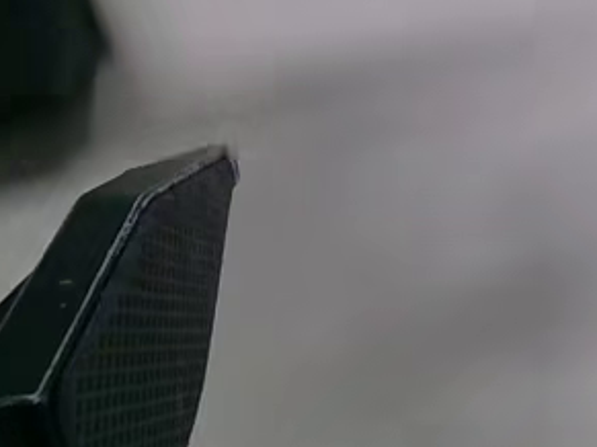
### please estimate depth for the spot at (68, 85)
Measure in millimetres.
172 millimeters

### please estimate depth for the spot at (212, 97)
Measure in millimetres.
176 millimeters

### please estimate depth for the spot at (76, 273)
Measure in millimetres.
70 millimeters

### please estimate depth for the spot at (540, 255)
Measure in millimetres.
166 millimeters

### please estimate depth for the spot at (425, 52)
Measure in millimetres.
193 millimeters

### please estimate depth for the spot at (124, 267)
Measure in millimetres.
71 millimeters

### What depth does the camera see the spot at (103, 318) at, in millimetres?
68 millimeters

